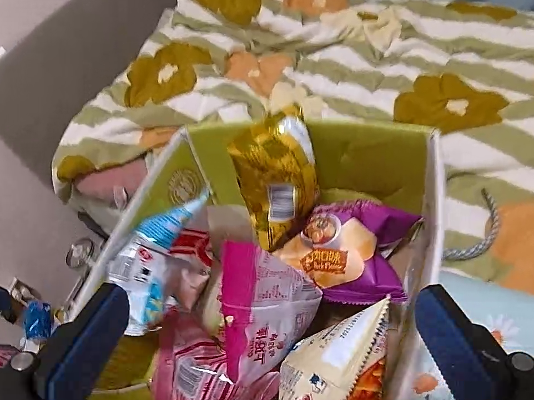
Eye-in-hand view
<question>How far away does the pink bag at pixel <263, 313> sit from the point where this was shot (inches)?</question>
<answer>I'd estimate 8.4 inches.</answer>
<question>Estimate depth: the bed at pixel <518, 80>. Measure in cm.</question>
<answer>Its depth is about 62.5 centimetres.</answer>
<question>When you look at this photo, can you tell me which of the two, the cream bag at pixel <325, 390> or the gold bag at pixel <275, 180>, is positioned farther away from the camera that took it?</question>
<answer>The gold bag is more distant.</answer>
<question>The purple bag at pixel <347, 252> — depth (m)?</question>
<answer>0.246 metres from the camera.</answer>
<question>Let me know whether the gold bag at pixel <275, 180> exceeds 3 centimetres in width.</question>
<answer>yes</answer>
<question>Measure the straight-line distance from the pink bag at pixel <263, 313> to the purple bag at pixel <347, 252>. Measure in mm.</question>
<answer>Around 78 millimetres, point to point.</answer>
